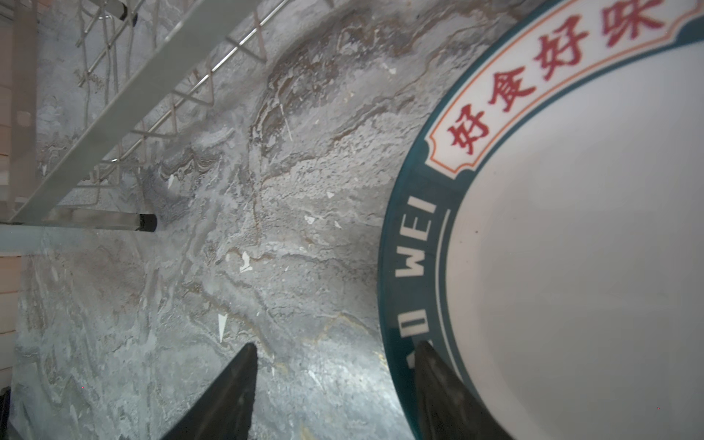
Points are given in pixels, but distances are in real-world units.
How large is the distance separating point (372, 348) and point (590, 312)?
0.087 metres

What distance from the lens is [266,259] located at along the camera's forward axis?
0.164m

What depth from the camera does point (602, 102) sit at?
0.278 feet

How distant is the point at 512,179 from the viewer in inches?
3.80

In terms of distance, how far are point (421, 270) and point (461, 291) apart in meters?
0.019

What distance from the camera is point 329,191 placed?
144 mm

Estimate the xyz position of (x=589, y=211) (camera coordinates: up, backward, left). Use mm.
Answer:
(1, -87, -90)

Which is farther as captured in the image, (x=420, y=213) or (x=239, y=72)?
(x=239, y=72)

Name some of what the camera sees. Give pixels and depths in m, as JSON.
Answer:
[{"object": "lettered plate", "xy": [571, 267], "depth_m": 0.088}]

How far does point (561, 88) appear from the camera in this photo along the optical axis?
88mm

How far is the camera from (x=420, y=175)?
0.323 feet

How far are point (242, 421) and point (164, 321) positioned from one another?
197 mm

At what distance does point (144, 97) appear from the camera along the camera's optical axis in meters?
0.098

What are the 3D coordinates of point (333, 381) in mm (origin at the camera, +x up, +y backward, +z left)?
(-85, -135, 0)

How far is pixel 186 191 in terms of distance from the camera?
0.212 metres

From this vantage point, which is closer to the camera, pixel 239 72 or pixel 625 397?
pixel 625 397

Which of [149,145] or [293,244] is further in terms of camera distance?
[149,145]

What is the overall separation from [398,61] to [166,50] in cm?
10.4
